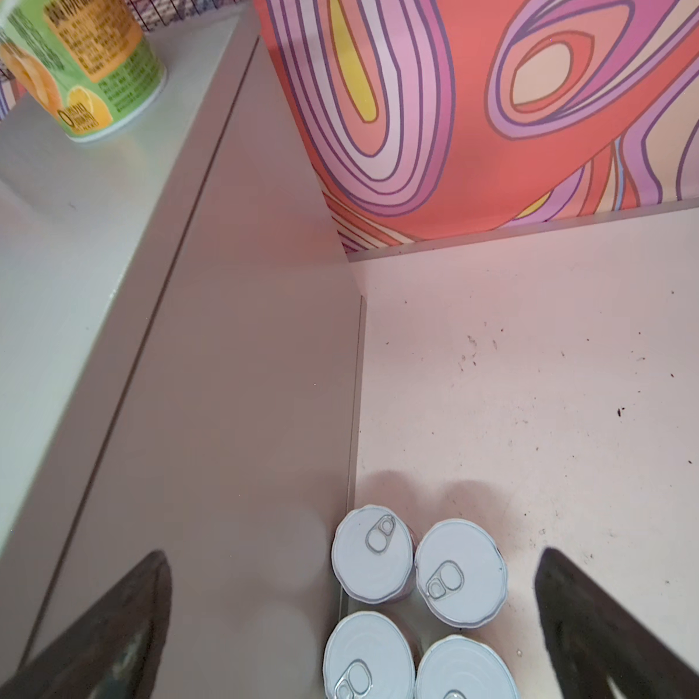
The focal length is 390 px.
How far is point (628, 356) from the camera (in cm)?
43.1
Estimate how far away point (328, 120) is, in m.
0.496
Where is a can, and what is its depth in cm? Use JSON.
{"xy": [460, 564], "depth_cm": 32.9}
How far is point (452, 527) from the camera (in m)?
0.343
